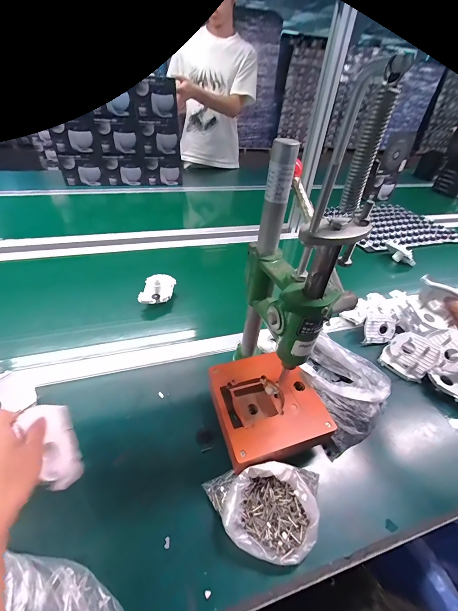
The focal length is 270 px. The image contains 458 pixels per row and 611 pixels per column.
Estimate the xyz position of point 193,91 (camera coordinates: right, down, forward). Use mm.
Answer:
(-153, -914, 1152)

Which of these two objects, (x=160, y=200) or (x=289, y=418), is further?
(x=160, y=200)

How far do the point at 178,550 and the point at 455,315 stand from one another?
0.465 m

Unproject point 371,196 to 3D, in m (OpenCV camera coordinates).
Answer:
(0.686, -0.526, 1.294)

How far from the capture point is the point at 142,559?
12.44 inches

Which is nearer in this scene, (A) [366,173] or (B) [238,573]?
(A) [366,173]

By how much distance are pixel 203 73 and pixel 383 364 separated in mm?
1399

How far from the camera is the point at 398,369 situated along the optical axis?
0.533 metres

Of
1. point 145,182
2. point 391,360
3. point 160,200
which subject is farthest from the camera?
point 160,200

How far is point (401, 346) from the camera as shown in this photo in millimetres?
543

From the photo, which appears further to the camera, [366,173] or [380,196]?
[380,196]

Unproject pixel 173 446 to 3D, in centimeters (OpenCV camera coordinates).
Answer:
(-8.6, 21.7, 41.5)

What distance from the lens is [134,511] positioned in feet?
1.144

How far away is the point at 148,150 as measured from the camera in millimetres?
1132

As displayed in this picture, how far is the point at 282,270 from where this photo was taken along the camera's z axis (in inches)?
13.35

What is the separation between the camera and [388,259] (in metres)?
0.872

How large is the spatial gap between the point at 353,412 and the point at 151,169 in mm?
1202

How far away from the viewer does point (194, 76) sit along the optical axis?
1218 millimetres

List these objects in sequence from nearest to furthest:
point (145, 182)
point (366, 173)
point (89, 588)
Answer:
point (366, 173), point (89, 588), point (145, 182)

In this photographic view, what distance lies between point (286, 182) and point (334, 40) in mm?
640

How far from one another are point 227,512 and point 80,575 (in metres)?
0.168

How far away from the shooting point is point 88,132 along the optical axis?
104.7 centimetres

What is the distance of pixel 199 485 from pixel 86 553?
5.69 inches
